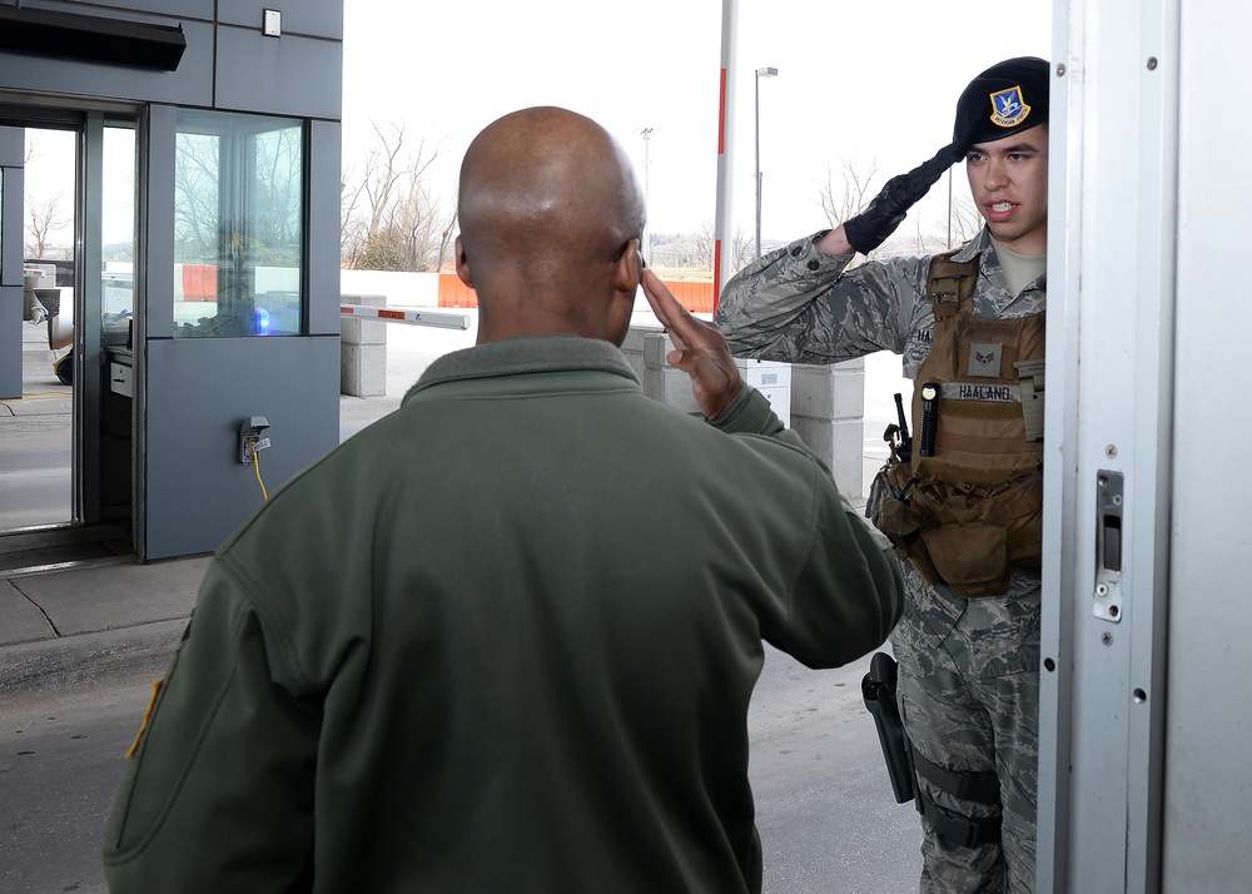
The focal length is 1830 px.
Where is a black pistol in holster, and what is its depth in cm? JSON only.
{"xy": [889, 723], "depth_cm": 293.9}
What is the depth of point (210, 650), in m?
1.905
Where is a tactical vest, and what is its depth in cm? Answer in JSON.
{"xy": [972, 446], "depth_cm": 282.3}
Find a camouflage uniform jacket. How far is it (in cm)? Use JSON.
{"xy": [862, 324], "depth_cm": 304.2}
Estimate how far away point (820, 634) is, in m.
2.095
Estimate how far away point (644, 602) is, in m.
1.943
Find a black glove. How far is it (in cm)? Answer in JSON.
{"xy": [898, 200], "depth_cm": 293.6}
